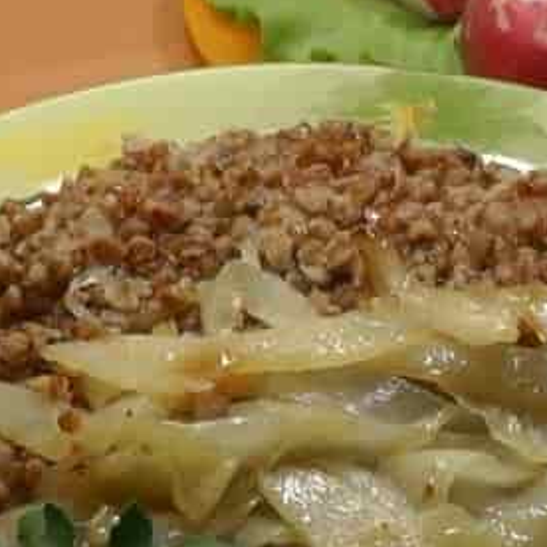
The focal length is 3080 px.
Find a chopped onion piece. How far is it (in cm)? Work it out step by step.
Pixel: (232, 353)
Endpoints: (46, 357), (431, 333)
Span in the image = sqrt((431 - 46)**2 + (357 - 333)**2) = 386 px
Real span ~ 7.7 cm
Distance from the camera = focal length * real span / span in the image = 3080 * 7.7 / 386 = 61.4 cm
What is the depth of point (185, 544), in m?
0.583
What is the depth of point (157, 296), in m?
0.654
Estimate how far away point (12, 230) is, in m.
0.674
